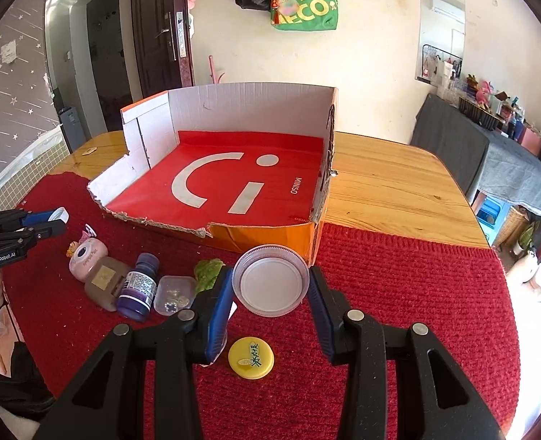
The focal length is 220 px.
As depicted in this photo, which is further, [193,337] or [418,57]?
[418,57]

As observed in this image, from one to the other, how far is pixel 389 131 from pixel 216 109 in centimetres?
113.6

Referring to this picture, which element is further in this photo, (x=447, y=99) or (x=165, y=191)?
(x=447, y=99)

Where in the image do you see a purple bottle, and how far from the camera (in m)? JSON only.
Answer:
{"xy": [137, 287], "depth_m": 0.141}

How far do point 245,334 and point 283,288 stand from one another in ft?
0.186

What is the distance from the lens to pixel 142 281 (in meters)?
0.146

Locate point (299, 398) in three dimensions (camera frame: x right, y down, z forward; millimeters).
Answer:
(17, 111, 105)

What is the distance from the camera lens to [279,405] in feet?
0.335

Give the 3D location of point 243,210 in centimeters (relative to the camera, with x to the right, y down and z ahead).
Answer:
(-2.8, -1.0, 22.6)

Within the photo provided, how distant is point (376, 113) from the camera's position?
1.029 metres

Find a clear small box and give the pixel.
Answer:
(175, 294)

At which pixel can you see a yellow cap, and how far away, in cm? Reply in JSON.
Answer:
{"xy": [251, 357], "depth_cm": 11.5}

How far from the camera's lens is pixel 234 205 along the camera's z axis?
23.2cm

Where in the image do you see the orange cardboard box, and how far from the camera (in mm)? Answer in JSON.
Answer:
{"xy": [271, 234], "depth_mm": 145}

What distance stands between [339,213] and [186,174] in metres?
0.203

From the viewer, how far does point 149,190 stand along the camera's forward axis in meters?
0.262

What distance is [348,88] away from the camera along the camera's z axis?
982 millimetres

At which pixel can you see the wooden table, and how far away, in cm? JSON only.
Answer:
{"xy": [397, 191], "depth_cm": 25.9}

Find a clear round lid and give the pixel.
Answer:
[271,284]

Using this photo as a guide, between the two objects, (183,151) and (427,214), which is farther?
(183,151)

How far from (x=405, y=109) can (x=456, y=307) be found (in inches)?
48.01

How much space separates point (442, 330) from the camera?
0.121 metres

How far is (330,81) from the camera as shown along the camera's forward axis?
980 mm
